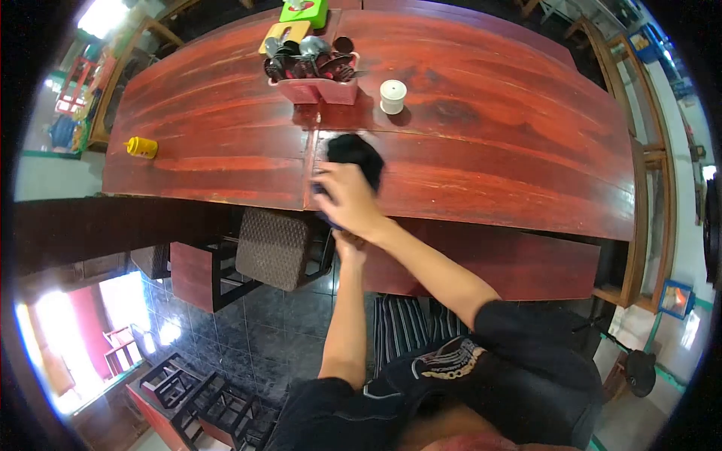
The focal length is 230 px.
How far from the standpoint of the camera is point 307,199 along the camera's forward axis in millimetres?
480

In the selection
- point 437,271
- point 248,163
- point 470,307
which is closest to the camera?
point 470,307

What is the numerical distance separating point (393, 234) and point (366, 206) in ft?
0.21

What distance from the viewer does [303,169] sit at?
0.48 meters

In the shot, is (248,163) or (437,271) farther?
(248,163)

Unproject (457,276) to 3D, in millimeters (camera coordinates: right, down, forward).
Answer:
(146, 76, 353)

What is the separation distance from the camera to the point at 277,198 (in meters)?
0.49

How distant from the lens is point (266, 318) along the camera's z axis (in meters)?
1.35

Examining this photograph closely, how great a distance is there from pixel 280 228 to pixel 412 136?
556 mm

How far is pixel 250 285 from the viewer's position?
1049mm

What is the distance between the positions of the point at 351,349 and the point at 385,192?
1.009 feet

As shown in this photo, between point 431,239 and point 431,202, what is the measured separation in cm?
34.8

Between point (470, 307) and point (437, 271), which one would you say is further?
point (437, 271)

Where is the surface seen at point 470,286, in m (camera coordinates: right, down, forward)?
(0.163, 0.089, 0.336)

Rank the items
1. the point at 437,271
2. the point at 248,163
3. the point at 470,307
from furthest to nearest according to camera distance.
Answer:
the point at 248,163 > the point at 437,271 > the point at 470,307

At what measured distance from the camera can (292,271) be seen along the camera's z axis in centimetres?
79.8

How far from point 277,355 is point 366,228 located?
1.48m

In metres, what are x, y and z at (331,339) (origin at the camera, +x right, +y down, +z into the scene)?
(-0.066, 0.197, 0.384)

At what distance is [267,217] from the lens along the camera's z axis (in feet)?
2.56

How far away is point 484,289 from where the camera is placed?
1.069 feet

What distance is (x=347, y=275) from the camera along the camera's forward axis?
460 millimetres

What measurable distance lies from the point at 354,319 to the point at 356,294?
0.164 ft

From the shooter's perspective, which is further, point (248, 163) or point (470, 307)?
point (248, 163)
